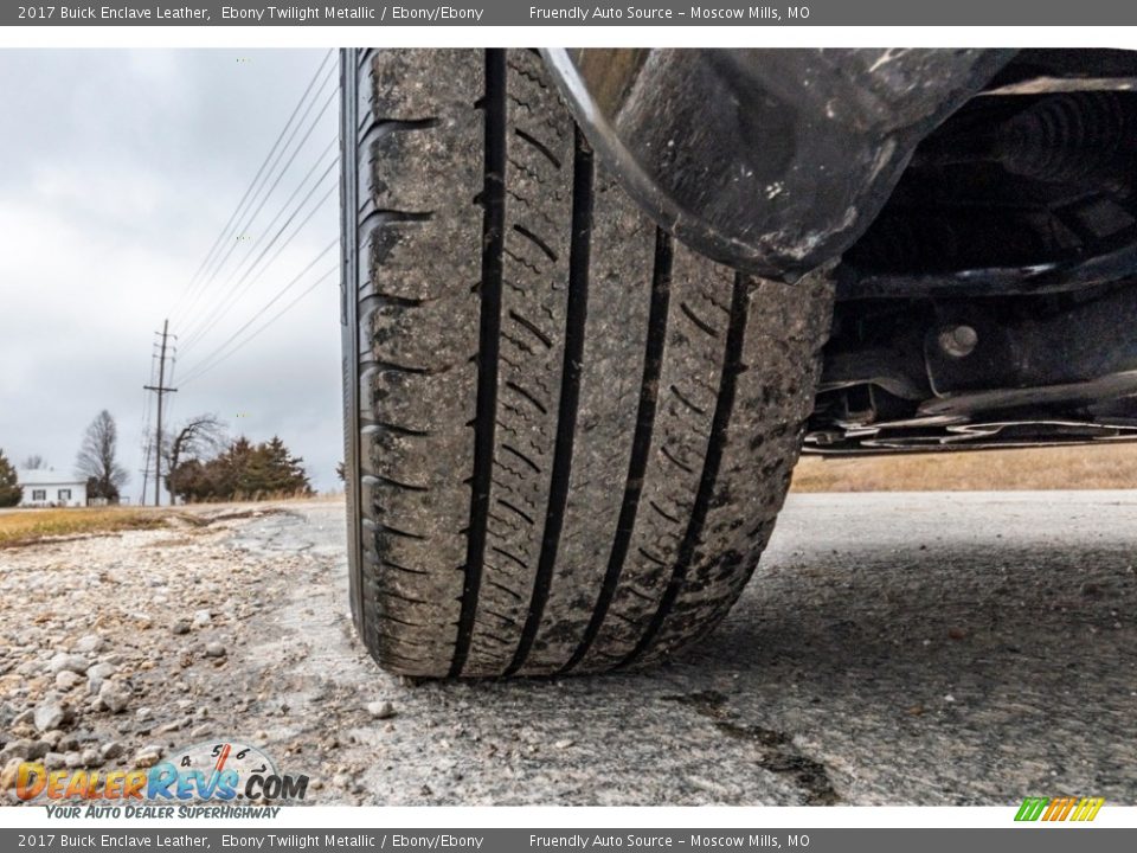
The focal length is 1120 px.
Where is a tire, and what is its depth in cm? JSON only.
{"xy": [543, 386], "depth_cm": 60.0}
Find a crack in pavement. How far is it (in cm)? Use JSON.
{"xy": [768, 748], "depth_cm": 64.3}
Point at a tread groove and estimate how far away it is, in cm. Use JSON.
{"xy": [488, 353], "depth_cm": 59.4}
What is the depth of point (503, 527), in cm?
63.4
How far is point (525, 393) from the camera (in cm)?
59.9
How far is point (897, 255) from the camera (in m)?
0.717
